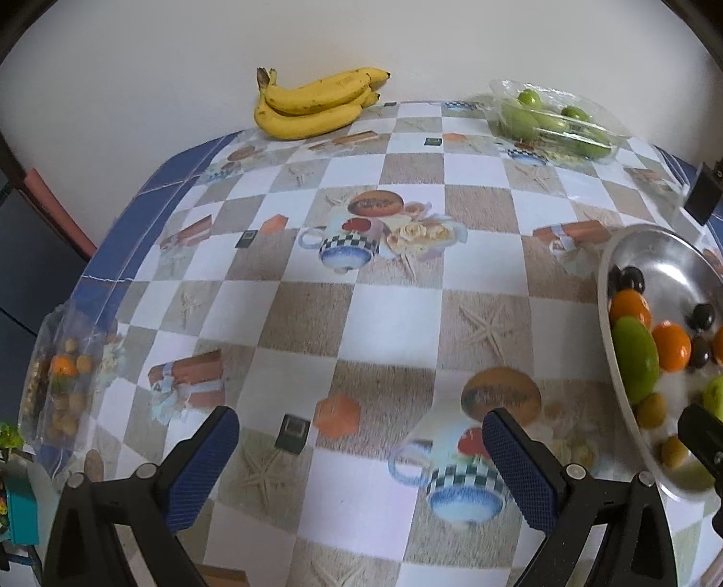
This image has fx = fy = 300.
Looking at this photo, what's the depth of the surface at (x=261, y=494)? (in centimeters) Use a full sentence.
The distance from the camera to the surface at (x=261, y=494) comes out to 15.0 cm.

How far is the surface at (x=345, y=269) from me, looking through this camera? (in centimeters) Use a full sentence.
The depth at the surface at (x=345, y=269) is 23.8 cm.

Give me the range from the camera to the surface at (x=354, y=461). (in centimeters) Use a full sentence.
Relative to the camera, the surface at (x=354, y=461) sits at a depth of 15.5 cm.

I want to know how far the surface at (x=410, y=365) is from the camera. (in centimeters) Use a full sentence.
The distance from the camera to the surface at (x=410, y=365) is 18.4 cm.

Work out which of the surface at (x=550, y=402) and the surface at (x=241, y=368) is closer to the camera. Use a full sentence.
Comparing the surface at (x=550, y=402) and the surface at (x=241, y=368), the smaller distance from the camera belongs to the surface at (x=550, y=402).

